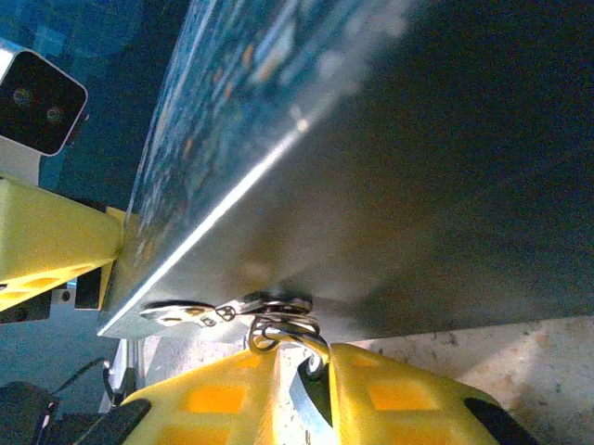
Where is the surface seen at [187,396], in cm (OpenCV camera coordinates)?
(-2.1, 3.3, 7.0)

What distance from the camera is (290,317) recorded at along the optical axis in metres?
0.079

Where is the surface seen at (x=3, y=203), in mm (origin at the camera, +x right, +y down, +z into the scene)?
(-93, -7, 114)

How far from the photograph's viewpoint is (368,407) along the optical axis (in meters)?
0.062

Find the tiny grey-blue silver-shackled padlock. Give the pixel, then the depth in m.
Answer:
(311, 397), 0.099 m

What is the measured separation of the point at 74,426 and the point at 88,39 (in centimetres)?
54.1

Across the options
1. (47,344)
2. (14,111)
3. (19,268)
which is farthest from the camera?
(47,344)

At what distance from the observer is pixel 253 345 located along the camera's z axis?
8.2 cm

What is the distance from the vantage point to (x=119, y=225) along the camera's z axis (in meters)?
0.133

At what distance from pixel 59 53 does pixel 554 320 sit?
0.692m

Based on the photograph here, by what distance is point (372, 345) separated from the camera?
0.113 meters

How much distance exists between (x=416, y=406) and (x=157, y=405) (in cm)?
4.7

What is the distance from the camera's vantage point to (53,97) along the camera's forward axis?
181mm

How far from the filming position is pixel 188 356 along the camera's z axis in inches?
11.09

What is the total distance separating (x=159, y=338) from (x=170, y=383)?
1.174ft

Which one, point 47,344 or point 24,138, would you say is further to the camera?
point 47,344

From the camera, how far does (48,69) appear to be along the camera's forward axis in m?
0.174

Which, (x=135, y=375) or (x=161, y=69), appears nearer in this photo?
(x=135, y=375)
